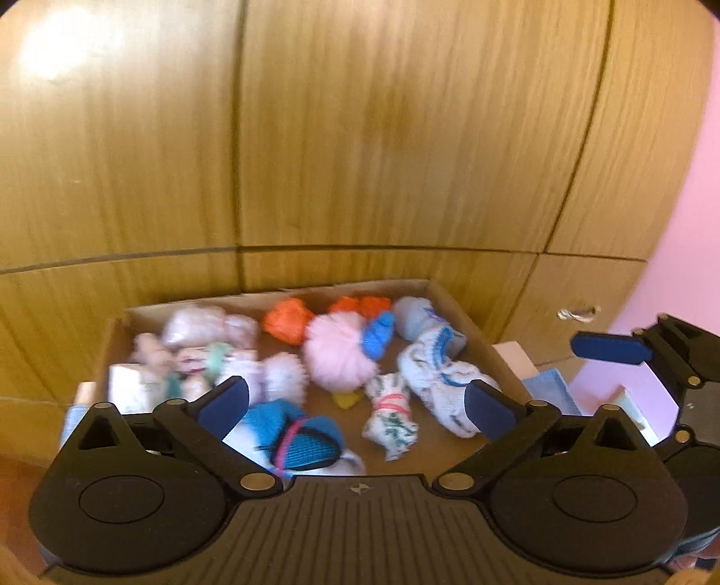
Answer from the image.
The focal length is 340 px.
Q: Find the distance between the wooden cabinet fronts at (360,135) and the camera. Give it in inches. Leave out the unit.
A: 9.2
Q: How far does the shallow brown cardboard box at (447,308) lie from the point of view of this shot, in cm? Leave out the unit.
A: 31.5
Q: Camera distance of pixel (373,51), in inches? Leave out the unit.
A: 7.5
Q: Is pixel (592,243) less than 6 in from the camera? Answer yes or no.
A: No.
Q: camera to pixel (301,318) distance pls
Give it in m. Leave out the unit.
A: 0.272
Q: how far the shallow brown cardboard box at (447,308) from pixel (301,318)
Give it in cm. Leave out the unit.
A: 13.8
